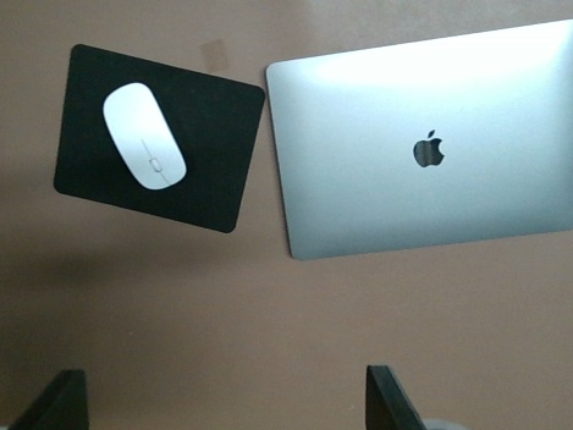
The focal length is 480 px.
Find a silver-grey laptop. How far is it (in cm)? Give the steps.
Location: (433, 142)
Edges: (422, 42), (449, 242)
Size in pixels = √((449 - 422)² + (242 - 42)²) = 202 px
True size ≈ 20.8 cm
Distance from the camera = focal length · true size / size in pixels = 480 · 20.8 / 202 = 49.4 cm
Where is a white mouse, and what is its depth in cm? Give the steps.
Location: (139, 132)
Edges: (118, 88), (167, 186)
Size in pixels = √((167 - 118)² + (186 - 88)²) = 110 px
True size ≈ 11.1 cm
Distance from the camera = focal length · true size / size in pixels = 480 · 11.1 / 110 = 48.4 cm
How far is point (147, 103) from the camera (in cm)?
47.6
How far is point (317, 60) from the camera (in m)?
0.465
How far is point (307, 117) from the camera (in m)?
0.480
